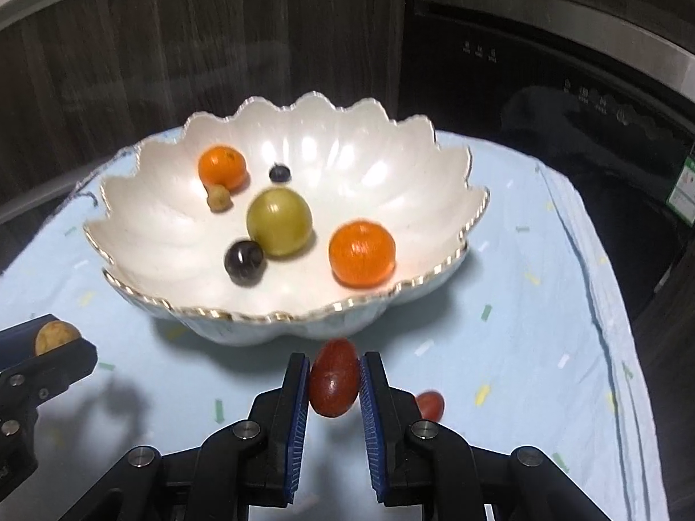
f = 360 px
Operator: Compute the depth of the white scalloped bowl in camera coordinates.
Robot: 32.2 cm
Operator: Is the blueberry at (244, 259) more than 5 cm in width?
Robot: no
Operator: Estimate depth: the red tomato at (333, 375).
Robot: 11.2 cm
